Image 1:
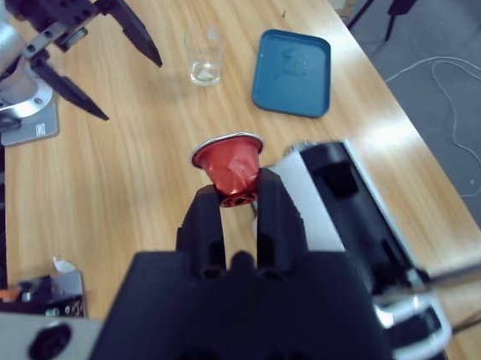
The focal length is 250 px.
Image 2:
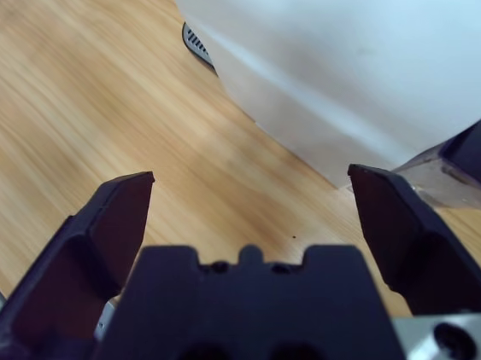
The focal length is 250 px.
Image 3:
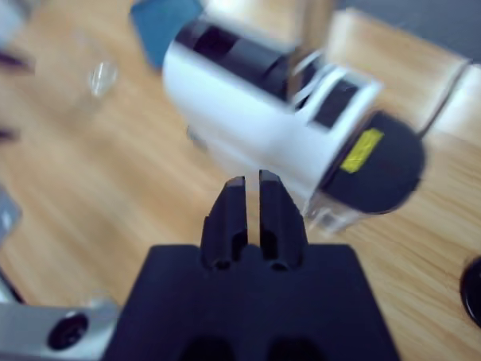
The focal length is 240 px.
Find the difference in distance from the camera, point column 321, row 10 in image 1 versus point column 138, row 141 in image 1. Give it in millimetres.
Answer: Approximately 206 mm
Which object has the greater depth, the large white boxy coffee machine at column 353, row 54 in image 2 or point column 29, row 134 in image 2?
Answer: Point column 29, row 134 in image 2
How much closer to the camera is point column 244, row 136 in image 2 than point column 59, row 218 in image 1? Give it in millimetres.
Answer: 104 mm
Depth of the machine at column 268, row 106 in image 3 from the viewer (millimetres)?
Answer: Approximately 198 mm
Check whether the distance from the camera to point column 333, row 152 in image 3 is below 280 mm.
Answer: Yes
